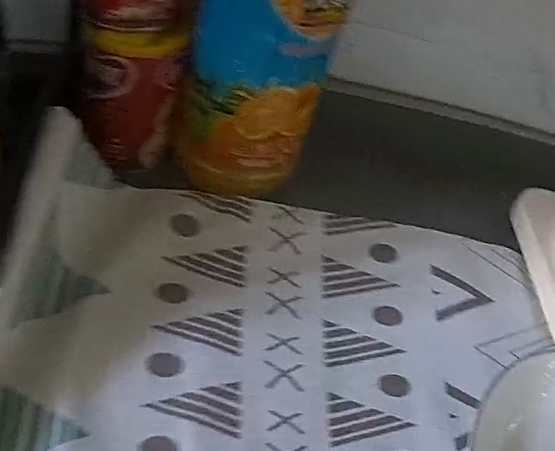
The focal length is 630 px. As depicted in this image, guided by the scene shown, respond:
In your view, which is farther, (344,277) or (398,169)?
(398,169)

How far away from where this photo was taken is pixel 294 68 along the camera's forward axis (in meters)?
0.342

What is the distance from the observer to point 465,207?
44.7 centimetres

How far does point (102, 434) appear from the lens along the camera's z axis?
27.8cm

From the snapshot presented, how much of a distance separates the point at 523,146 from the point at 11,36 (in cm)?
39.3

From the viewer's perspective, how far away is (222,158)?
1.262 feet

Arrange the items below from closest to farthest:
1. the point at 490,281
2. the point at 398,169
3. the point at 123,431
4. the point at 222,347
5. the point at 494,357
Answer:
1. the point at 123,431
2. the point at 222,347
3. the point at 494,357
4. the point at 490,281
5. the point at 398,169

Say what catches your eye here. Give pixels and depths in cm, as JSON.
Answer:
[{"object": "patterned white cloth", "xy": [282, 376], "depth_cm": 32.2}]

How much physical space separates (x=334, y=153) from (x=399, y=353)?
162 millimetres

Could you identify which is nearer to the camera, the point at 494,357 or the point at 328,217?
the point at 494,357

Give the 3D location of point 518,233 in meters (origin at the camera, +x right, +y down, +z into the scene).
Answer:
(0.174, 0.002, 0.437)

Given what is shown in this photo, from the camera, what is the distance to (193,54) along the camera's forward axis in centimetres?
36.3

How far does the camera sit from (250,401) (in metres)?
0.307

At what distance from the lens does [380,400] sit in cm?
32.6

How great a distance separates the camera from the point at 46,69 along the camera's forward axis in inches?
14.49

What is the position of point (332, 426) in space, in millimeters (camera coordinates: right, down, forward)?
(27, 102, 308)

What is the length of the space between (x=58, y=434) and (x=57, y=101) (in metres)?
0.190

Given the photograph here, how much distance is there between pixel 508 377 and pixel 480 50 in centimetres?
24.7
